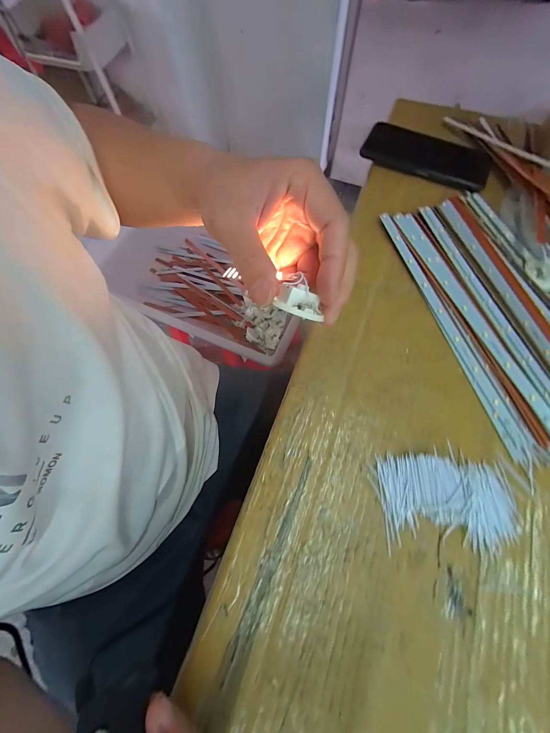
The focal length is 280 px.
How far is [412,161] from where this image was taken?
36.7 centimetres

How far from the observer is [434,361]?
0.876ft

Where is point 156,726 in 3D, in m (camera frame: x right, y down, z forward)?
(-0.059, 0.180, 0.138)

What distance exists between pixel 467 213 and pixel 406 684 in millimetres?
442

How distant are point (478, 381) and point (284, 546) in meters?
0.227

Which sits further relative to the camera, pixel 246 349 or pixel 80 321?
pixel 246 349

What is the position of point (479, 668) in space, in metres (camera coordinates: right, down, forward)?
(0.138, 0.203, 0.186)

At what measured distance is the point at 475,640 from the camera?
0.190 metres

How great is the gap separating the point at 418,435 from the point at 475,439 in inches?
1.95

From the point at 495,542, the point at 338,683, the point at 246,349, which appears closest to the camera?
the point at 338,683

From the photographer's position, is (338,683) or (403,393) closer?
(338,683)

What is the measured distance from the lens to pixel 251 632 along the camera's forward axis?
0.193m

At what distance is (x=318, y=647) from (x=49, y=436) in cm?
23.8

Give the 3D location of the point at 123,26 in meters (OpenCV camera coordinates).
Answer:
(-0.501, -1.127, 0.914)

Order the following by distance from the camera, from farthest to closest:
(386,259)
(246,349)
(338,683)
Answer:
1. (246,349)
2. (386,259)
3. (338,683)

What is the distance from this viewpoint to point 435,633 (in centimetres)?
19.1

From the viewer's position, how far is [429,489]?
21.5 centimetres

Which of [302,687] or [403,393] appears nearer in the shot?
[302,687]

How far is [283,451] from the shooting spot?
9.35 inches

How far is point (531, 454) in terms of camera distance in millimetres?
235

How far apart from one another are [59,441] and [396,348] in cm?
30.1

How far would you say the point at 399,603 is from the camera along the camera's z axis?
198 mm

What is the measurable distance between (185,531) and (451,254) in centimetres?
46.1
